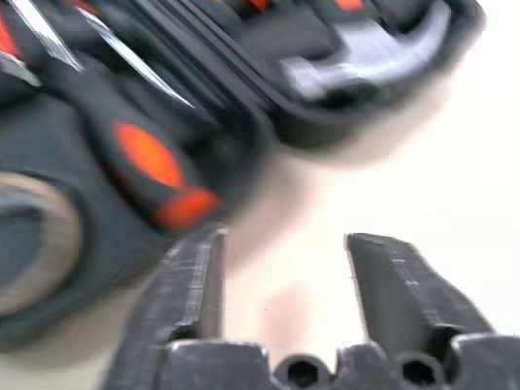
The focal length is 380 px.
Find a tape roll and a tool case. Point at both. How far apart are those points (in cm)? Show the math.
Tape roll: pixel (3, 193), depth ≈ 12.8 cm
Tool case: pixel (39, 143), depth ≈ 13.6 cm
Difference in the image plane ≈ 2.0 cm
Depth difference = 13.6 − 12.8 = 0.8 cm
Total distance = √(difference in the image plane² + depth difference²) = √(2.0² + 0.8²) = 2.2 cm
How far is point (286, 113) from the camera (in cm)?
16.1
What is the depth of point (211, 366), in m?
0.056
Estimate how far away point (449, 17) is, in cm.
21.4
